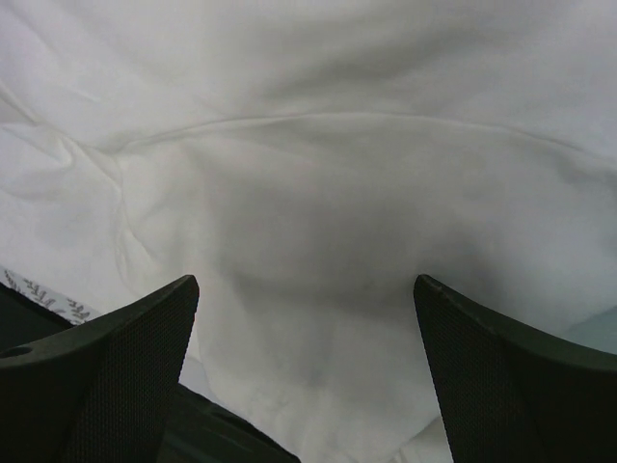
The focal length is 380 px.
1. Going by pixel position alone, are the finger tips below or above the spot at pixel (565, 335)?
above
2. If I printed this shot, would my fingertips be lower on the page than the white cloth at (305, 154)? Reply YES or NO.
YES
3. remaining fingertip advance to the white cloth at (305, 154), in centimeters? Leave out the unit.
4.1
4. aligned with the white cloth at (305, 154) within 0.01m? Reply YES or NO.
NO
